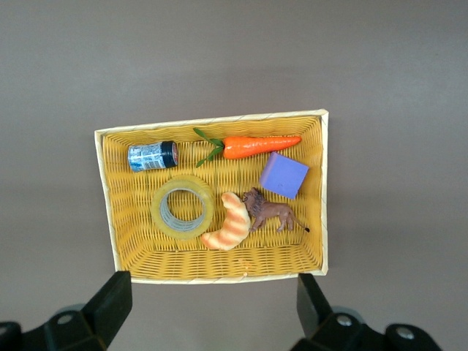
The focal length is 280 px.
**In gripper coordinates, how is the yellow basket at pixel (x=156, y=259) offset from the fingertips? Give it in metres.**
The TCP reaches the yellow basket at pixel (x=156, y=259) after a tool-frame translation of 0.140 meters to the left, 0.146 meters down and 0.375 meters forward.

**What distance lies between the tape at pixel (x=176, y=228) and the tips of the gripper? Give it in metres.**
The distance from the fingertips to the tape at pixel (x=176, y=228) is 0.369 meters.

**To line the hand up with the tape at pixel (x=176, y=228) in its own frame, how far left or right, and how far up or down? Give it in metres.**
The in-plane displacement from the gripper axis to the tape at pixel (x=176, y=228) amounts to 0.094 meters to the left and 0.076 meters down.

